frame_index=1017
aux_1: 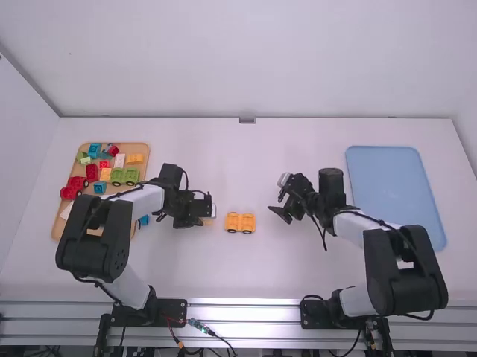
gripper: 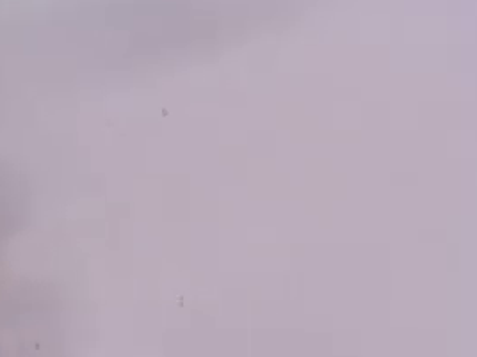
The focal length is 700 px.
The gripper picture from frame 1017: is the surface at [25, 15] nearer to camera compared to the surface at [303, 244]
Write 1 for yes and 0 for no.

0

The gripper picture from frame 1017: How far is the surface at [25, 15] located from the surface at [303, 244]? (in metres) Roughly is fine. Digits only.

0.14

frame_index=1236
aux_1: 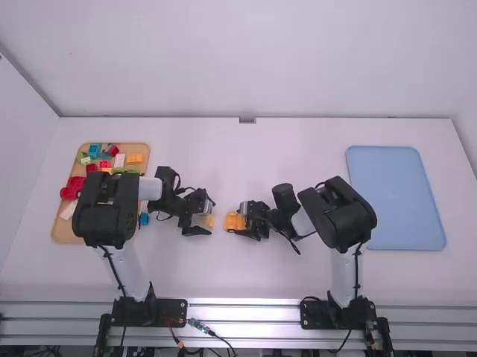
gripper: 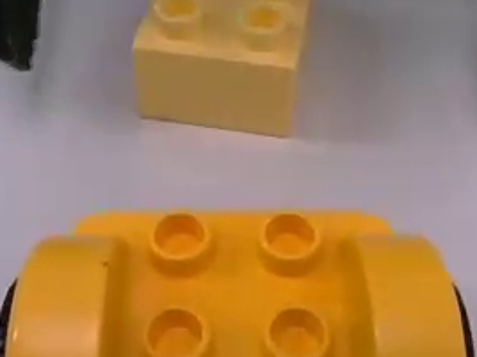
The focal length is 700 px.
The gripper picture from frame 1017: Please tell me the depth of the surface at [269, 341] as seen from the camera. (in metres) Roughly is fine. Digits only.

0.20

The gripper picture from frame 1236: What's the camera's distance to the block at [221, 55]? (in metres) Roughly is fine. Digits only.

0.13

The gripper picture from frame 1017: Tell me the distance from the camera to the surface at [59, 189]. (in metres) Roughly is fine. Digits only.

0.23

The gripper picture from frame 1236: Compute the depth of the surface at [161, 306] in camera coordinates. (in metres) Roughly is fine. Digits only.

0.09

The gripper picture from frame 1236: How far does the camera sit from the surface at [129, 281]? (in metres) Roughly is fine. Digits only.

0.10

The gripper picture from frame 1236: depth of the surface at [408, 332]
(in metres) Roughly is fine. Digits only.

0.08

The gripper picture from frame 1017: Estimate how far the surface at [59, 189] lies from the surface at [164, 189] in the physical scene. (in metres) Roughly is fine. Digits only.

0.03

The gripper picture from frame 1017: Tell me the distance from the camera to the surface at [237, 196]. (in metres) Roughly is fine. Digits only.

0.23

